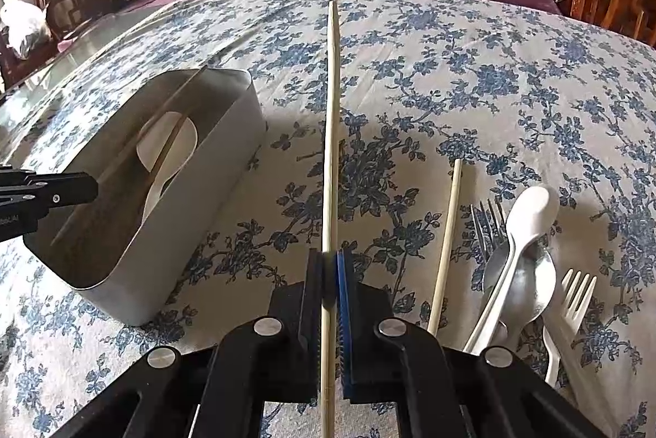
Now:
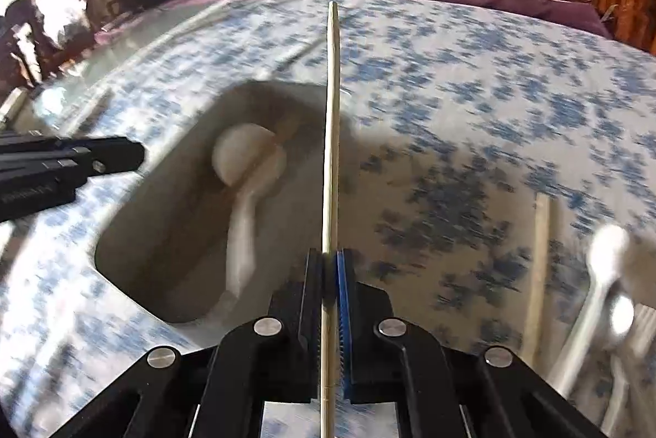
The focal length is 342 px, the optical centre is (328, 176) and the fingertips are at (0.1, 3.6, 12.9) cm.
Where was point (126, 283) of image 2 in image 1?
[60, 266]
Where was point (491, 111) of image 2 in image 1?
[411, 85]
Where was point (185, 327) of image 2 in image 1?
[104, 302]
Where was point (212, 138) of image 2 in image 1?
[138, 128]
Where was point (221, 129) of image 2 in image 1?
[147, 119]
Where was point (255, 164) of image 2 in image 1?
[169, 147]
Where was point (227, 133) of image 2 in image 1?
[151, 122]
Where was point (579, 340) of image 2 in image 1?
[498, 309]
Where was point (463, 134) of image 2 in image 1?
[378, 108]
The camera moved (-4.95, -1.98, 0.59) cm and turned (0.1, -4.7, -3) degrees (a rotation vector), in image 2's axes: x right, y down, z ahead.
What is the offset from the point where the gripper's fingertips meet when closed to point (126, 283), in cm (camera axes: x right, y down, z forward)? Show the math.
Same point in image 1: (60, 266)
Lens distortion: large, but it has little effect on this depth
Corrected for the turn = (60, 266) rotated by (-0.1, 4.7, 3) degrees = (99, 249)
Parallax in y = 249 - 283 = -34 px
Pixels from centre = 249 - 176 = 73 px
Depth = (focal length * move down - pixels from centre * move ahead) / parallax = (342 * (-1.98) - 73 * 0.59) / (-34) = (-677.16 - 43.07) / (-34) = -720.23 / (-34) = 21.2 cm
Right of the camera ~ -15.0 cm
Down from the camera ~ 7.9 cm
From the fingertips = (right, down, depth) - fingertips = (-15.0, 7.9, 21.2) - (0.1, 3.6, 12.9) = (-15.1, 4.3, 8.3) cm
Between the fingers? no
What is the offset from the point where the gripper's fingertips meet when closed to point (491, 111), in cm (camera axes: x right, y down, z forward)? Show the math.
Same point in image 1: (411, 85)
Lens distortion: too large to triangulate
Depth ~ 30.4 cm
Right of the camera ~ 16.0 cm
Down from the camera ~ -6.4 cm
From the fingertips = (right, down, depth) - fingertips = (16.0, -6.4, 30.4) - (0.1, 3.6, 12.9) = (15.9, -10.0, 17.5) cm
Between the fingers? no
